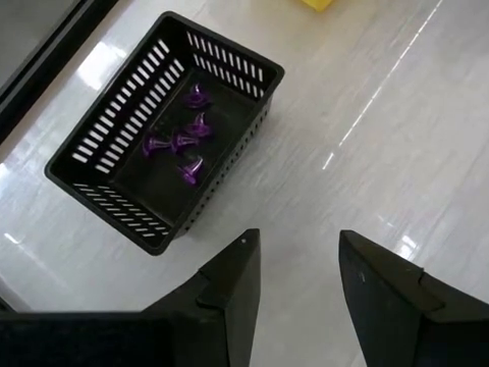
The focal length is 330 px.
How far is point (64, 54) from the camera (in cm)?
32.0
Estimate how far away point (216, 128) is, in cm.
28.1
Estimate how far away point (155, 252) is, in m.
0.21
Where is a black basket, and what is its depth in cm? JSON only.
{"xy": [130, 188], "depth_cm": 27.9}
